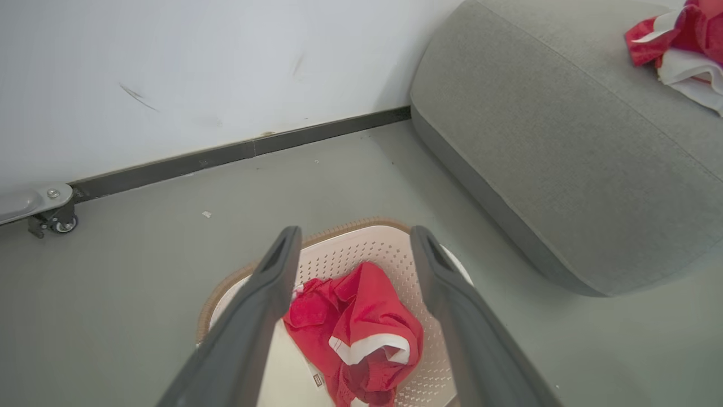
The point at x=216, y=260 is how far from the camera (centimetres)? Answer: About 43.2 centimetres from the camera.
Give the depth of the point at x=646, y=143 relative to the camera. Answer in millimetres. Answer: 325 millimetres from the camera.
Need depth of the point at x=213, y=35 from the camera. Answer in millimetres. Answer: 381 millimetres or so.
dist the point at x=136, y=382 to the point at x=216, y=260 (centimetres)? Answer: approx 17.6 centimetres
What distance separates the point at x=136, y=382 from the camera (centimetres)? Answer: Somewhere near 32.1 centimetres.
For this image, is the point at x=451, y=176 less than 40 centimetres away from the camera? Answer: no
